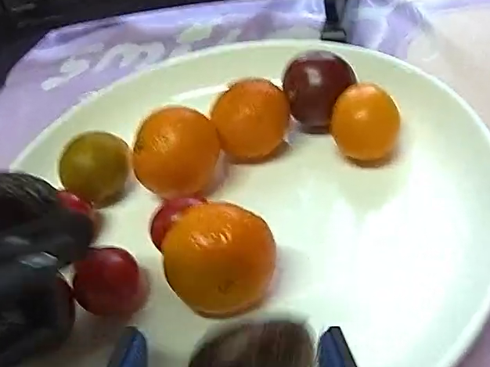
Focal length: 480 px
If a sheet slid horizontally across the camera's lens and covered the orange at (216, 251) before the dark brown fruit at (316, 78), which side did it come in from, left or right? left
In a pixel editor, which arrow, right or left, would you hold to drag a marker placed on the dark brown fruit at (316, 78) over to the orange at (216, 251)? left
Moving sideways at a steady speed, the white oval plate at (394, 251) would exit the picture quickest by heading which way, left or right? right
